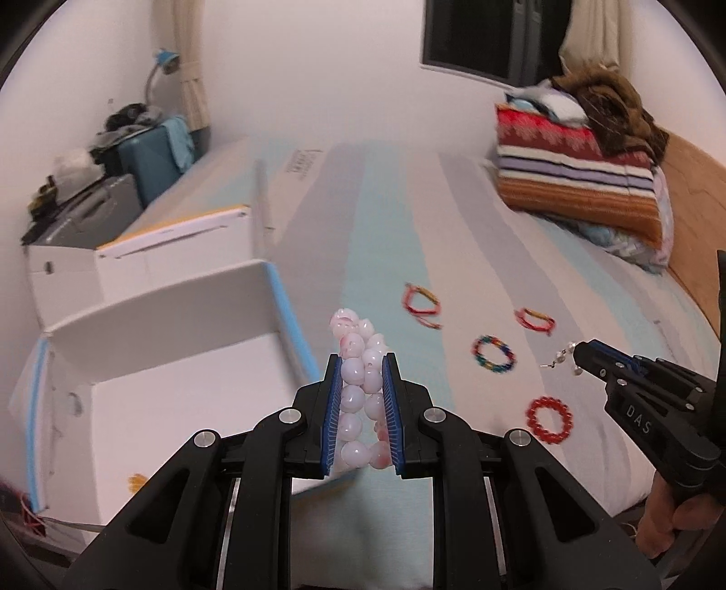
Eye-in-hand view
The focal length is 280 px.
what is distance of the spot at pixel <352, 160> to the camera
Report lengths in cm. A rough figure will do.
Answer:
95
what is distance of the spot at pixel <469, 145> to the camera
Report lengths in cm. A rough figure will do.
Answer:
107
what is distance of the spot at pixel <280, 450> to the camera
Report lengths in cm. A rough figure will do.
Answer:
6
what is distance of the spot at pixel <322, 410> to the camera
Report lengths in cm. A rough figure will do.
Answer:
8
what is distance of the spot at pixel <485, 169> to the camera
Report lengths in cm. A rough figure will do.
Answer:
99
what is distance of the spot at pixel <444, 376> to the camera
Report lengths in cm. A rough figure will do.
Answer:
33
